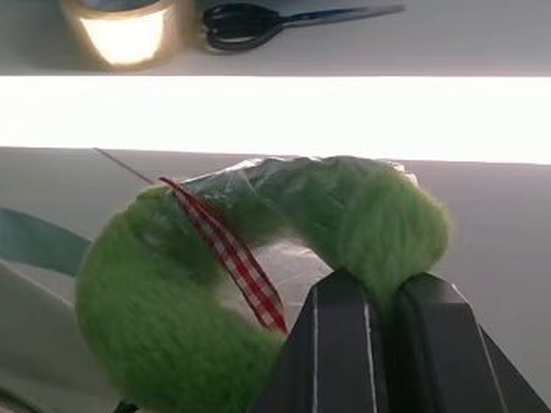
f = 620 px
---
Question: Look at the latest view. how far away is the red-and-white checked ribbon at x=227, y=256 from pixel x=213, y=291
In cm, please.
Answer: That's roughly 0.7 cm.

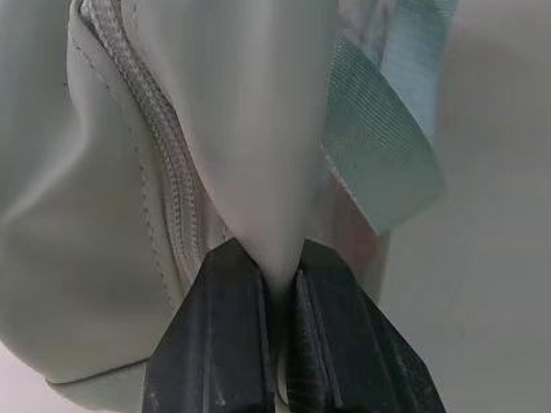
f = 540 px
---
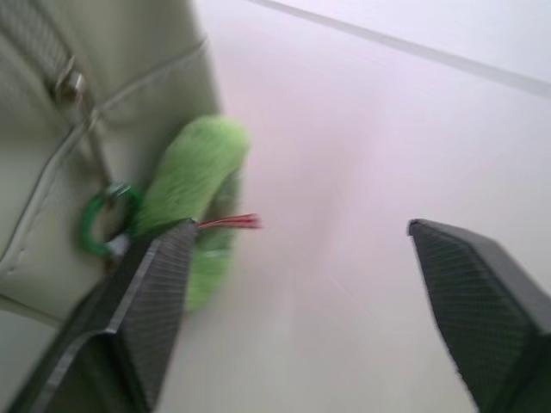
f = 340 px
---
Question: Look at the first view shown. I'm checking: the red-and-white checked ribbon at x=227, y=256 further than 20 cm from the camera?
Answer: no

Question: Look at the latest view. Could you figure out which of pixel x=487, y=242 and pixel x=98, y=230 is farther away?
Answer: My answer is pixel x=98, y=230.

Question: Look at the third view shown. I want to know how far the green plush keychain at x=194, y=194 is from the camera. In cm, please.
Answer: It's roughly 10.4 cm from the lens.

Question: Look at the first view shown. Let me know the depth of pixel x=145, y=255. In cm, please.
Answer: Looks like 11.2 cm.

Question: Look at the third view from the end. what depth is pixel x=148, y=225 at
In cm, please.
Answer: It's about 11.5 cm away.

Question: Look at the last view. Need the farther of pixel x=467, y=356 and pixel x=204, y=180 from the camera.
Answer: My answer is pixel x=204, y=180.

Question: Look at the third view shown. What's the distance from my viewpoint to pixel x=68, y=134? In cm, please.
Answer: Estimated at 8.8 cm.

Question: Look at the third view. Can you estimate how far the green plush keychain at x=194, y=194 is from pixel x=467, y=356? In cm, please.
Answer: Straight line: 8.1 cm.

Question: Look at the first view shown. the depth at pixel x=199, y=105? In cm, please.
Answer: It's 48.8 cm away.

